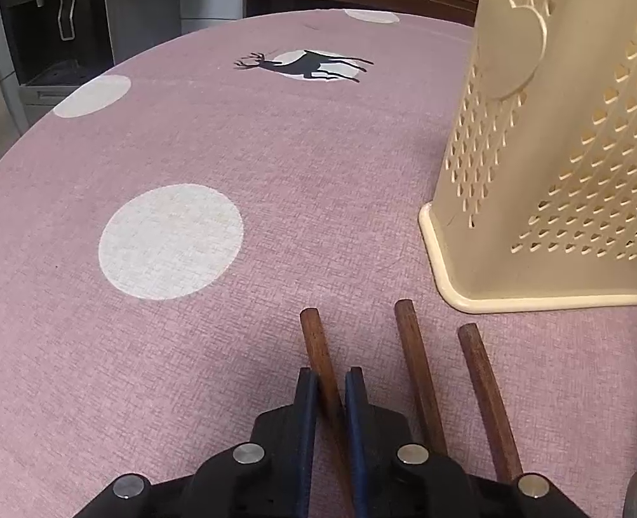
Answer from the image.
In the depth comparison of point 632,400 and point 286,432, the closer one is point 286,432.
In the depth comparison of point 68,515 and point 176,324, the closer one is point 68,515.
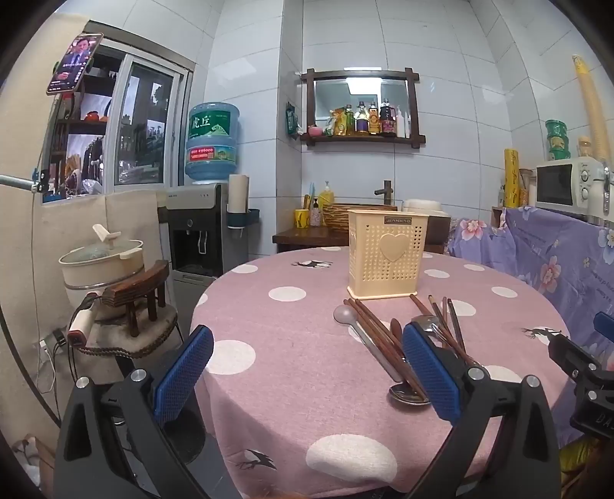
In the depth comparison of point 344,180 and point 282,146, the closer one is point 282,146.
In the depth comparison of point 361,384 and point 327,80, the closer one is point 361,384.
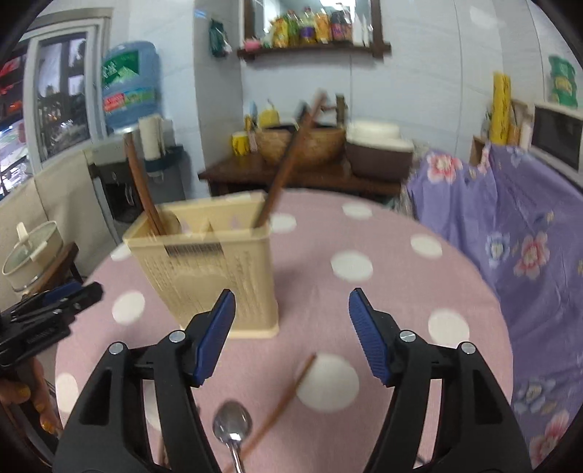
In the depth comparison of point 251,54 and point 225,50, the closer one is point 225,50.
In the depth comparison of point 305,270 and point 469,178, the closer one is point 305,270.
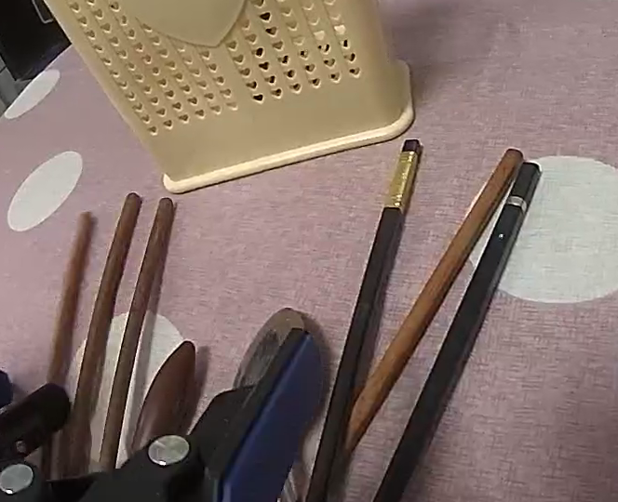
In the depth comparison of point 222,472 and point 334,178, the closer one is point 222,472.
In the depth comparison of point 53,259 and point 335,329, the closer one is point 335,329.
